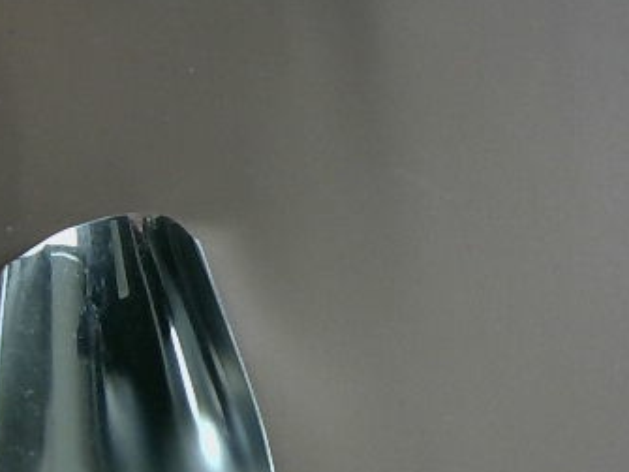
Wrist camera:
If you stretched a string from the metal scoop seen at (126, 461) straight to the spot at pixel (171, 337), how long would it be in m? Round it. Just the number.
0.04
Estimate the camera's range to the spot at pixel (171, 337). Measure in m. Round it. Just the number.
0.31
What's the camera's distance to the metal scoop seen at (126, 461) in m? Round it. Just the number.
0.31
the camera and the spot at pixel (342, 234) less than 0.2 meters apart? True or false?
false
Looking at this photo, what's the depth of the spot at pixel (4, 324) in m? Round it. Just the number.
0.31
